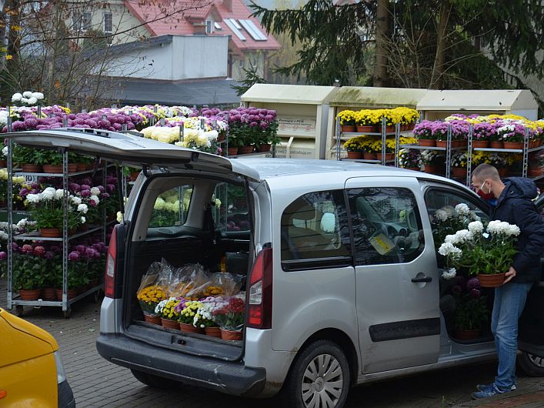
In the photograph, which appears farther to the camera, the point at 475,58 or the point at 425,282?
the point at 475,58

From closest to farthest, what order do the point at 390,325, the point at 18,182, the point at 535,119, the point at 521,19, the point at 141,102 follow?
the point at 390,325 < the point at 18,182 < the point at 535,119 < the point at 521,19 < the point at 141,102

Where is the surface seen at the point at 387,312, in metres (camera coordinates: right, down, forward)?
(0.87, 0.81, 6.48)

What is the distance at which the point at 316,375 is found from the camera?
240 inches

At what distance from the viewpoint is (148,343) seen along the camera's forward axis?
6.40 m

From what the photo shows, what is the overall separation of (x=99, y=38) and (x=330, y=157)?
553 centimetres

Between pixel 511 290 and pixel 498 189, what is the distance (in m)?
0.85

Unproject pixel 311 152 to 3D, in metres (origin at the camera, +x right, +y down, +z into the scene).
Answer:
(0.81, -1.06, 17.91)

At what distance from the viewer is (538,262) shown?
6.82 meters

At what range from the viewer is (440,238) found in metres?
7.18

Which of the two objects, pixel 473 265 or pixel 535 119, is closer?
pixel 473 265

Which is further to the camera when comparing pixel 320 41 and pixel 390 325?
pixel 320 41

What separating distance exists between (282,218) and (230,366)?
107 centimetres

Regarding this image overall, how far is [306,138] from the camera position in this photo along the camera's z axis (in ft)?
59.8

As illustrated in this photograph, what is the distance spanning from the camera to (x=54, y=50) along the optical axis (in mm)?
17432

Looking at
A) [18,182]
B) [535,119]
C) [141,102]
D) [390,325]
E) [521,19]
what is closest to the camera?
[390,325]

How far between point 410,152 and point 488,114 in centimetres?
310

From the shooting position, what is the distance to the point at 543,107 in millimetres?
23658

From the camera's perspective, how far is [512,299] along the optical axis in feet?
22.5

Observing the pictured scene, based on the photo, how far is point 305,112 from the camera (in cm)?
1821

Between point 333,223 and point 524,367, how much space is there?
2620 mm

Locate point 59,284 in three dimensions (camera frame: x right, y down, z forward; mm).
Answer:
(-2437, 923, 9878)

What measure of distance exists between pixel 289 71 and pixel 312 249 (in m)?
20.8
